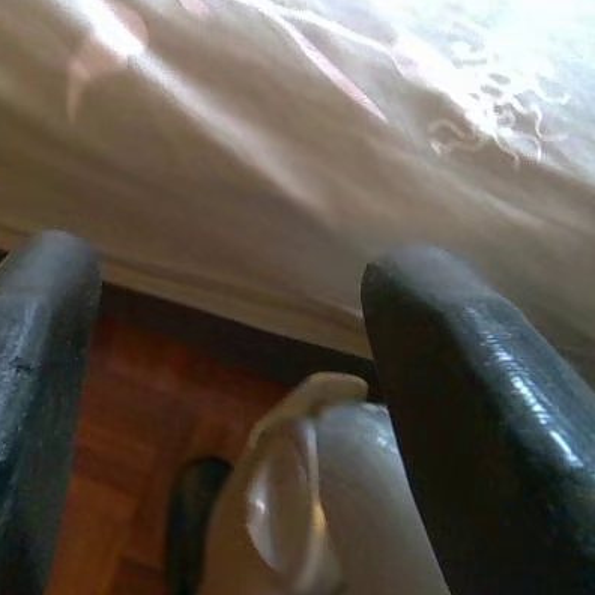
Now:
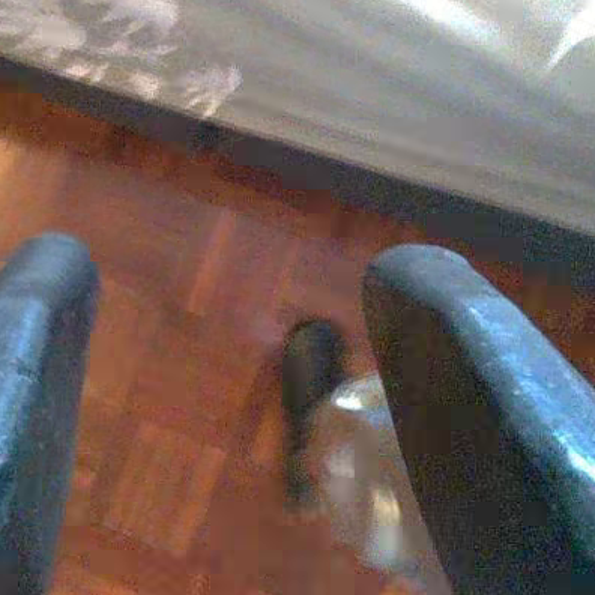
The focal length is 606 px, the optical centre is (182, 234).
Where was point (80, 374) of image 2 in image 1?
on the gripper
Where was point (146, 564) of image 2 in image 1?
out of view
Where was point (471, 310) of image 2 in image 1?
on the gripper
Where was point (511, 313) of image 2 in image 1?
on the gripper
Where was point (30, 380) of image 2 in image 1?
on the gripper
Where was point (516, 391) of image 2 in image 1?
on the gripper
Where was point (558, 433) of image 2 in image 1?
on the gripper
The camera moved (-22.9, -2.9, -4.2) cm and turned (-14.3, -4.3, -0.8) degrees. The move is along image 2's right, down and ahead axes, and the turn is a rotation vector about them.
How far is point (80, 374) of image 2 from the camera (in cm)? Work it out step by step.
Match in image 1: it moves with the camera, so can't triangulate
Estimated depth ≈ 8.6 cm
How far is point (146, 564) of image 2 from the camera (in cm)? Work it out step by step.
Match in image 1: out of view, so can't triangulate
Estimated depth ≈ 66.8 cm
